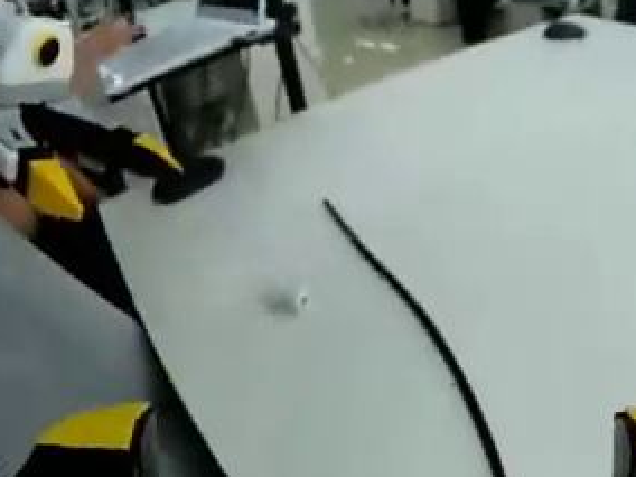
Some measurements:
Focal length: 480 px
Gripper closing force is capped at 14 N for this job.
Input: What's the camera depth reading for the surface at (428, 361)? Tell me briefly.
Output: It's roughly 310 millimetres from the lens.
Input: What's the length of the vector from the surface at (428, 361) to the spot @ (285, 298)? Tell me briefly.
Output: About 134 millimetres.
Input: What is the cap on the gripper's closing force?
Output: 14 N
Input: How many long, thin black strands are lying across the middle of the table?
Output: Just one
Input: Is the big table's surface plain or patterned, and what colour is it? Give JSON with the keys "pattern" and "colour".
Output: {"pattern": "plain", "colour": "white"}
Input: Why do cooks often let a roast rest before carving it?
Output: Resting helps the meat hold on to its juices when it is cut.
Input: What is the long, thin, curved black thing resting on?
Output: A white tabletop
